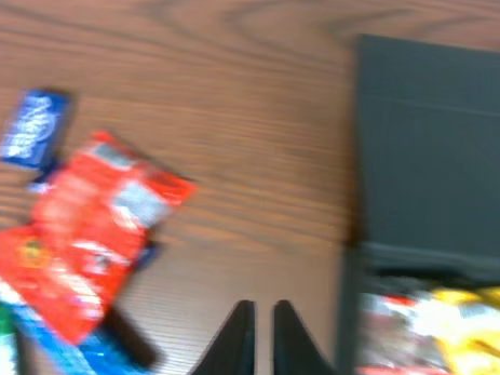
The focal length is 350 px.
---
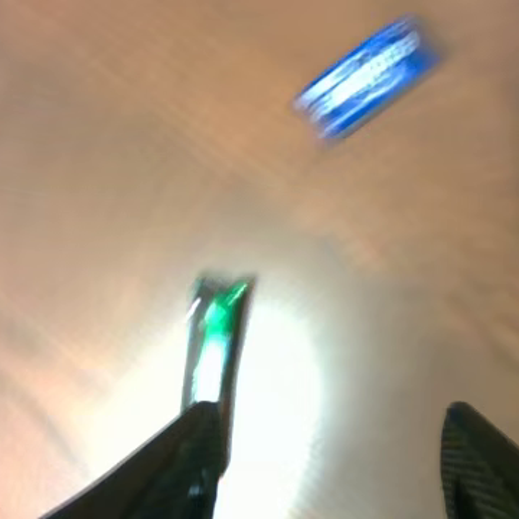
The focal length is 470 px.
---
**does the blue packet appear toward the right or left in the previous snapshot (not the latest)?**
left

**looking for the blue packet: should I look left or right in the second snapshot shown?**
right

